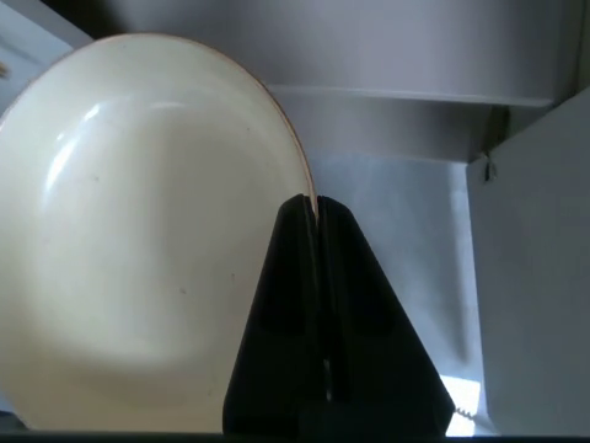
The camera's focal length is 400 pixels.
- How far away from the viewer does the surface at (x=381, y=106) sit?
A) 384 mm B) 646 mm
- B) 646 mm
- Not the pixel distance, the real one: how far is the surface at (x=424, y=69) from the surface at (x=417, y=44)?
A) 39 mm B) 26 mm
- B) 26 mm
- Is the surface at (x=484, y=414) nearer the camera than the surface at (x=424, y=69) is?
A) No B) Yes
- A) No
